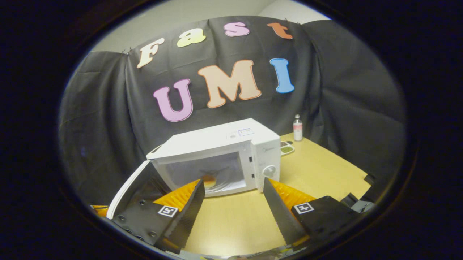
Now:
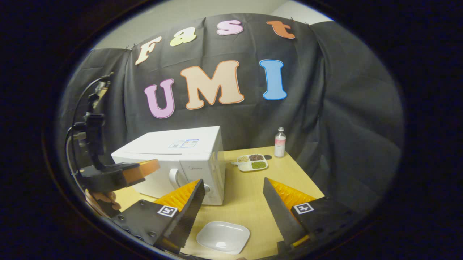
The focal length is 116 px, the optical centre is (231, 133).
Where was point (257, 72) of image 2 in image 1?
[268, 69]
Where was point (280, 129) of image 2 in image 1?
[297, 116]
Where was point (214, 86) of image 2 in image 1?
[234, 84]
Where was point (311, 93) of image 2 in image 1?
[312, 85]
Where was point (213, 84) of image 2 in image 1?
[233, 82]
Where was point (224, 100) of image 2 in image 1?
[244, 96]
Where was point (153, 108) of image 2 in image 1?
[167, 111]
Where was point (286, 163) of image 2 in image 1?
[307, 145]
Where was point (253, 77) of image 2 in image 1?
[265, 74]
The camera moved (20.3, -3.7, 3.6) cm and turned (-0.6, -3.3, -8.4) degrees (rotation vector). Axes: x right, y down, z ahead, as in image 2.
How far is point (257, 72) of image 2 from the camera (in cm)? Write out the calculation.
Same point in image 1: (268, 69)
Lens distortion: too large to triangulate
Estimated depth ≈ 58.4 cm
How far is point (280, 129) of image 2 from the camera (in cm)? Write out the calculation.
Same point in image 1: (297, 116)
Lens distortion: too large to triangulate
Estimated depth ≈ 58.3 cm
